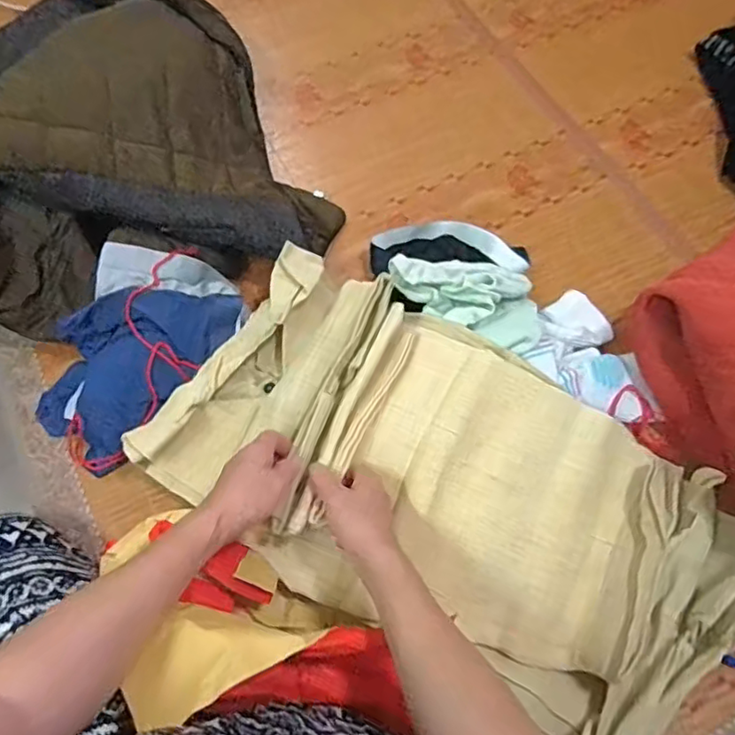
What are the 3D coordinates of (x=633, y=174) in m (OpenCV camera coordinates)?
(0.380, -0.278, 0.913)

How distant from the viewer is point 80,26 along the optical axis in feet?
2.593

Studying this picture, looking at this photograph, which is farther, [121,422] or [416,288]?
[416,288]

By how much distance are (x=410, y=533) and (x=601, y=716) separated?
9.55 inches

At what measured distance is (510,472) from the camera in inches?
25.42

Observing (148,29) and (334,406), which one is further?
(148,29)

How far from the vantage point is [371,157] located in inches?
35.70

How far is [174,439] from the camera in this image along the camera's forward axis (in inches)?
25.91

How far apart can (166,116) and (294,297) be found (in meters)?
0.304

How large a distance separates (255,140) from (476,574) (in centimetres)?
64.9

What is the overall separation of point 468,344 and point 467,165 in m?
0.359

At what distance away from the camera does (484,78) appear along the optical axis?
3.227 ft

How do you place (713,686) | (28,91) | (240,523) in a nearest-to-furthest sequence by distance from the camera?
(240,523)
(713,686)
(28,91)

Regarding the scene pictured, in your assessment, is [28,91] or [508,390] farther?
[28,91]

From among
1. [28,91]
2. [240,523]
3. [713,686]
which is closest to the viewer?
[240,523]

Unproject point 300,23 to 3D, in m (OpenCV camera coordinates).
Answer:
(-0.116, -0.578, 1.020)

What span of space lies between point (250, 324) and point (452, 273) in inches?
9.74

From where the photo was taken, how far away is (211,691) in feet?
1.392

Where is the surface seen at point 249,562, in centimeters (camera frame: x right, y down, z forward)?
(-12.4, 20.3, 60.3)

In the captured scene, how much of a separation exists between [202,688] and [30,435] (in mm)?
403

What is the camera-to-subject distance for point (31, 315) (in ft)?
2.257

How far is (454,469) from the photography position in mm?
625

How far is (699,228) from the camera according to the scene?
86.9cm
